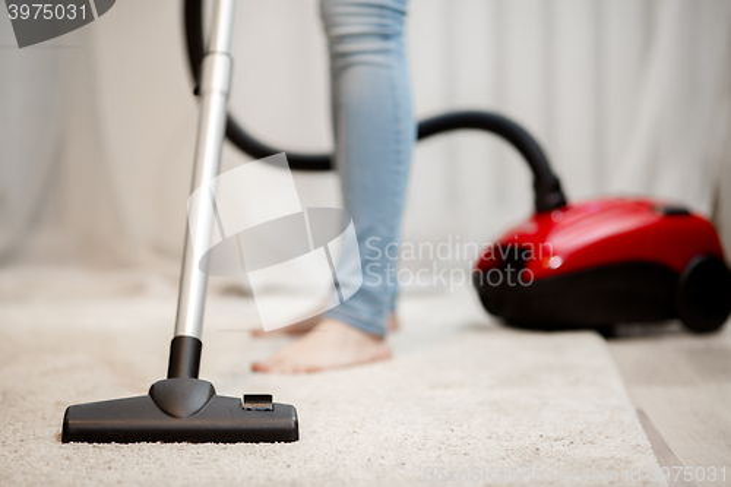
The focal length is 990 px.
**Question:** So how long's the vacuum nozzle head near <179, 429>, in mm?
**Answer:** 265 mm

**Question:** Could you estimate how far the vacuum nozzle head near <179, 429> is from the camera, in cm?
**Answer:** 112.5 cm

